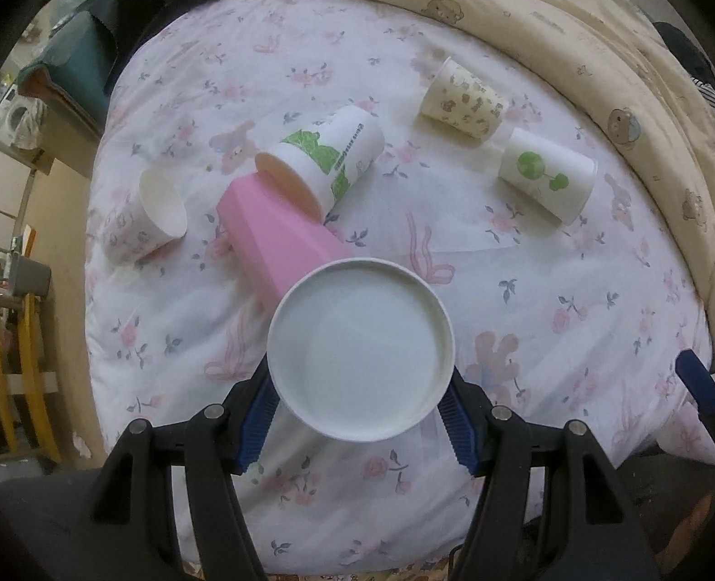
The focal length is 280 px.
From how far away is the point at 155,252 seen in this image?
21.3 cm

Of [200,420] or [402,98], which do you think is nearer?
[200,420]

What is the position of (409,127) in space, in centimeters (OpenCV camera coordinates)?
(5.0, -15.8, 23.5)

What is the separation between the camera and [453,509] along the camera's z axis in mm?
166

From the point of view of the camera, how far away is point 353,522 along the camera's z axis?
16.8 centimetres

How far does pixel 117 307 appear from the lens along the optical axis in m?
0.197

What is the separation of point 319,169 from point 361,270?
0.107 metres

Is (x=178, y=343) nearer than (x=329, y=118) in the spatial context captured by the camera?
No

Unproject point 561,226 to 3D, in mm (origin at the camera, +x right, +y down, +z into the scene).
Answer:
(199, -61, 214)

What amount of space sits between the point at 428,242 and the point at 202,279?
18.9 centimetres

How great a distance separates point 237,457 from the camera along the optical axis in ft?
0.200

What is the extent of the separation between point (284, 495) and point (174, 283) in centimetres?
20.2

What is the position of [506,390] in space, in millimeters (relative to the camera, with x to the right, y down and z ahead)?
(119, 80, 192)

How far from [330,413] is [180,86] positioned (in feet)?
1.372

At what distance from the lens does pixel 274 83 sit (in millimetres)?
246

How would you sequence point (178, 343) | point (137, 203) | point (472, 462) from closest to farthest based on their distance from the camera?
1. point (472, 462)
2. point (137, 203)
3. point (178, 343)

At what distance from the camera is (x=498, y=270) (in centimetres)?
21.2

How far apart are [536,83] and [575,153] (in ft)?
0.557

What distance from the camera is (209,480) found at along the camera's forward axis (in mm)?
48

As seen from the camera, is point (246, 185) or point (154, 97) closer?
point (246, 185)

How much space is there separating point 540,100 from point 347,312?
352 millimetres

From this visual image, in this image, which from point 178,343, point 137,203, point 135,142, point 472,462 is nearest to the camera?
point 472,462

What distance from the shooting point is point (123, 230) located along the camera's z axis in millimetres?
166
